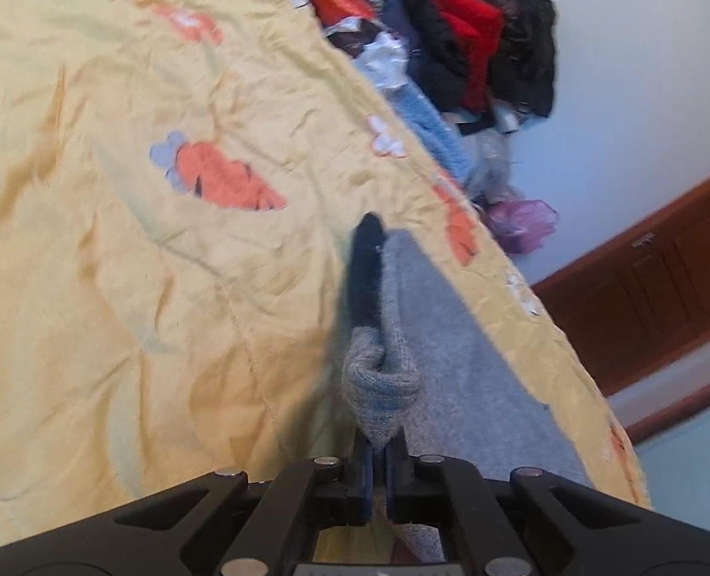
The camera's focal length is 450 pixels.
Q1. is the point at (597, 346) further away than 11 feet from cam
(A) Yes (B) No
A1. (B)

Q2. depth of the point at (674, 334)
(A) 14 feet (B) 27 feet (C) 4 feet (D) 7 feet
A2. (D)

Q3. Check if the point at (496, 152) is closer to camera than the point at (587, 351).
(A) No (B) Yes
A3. (B)

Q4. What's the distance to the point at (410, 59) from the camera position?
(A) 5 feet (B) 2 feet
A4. (A)

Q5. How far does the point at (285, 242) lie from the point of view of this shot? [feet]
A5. 1 foot

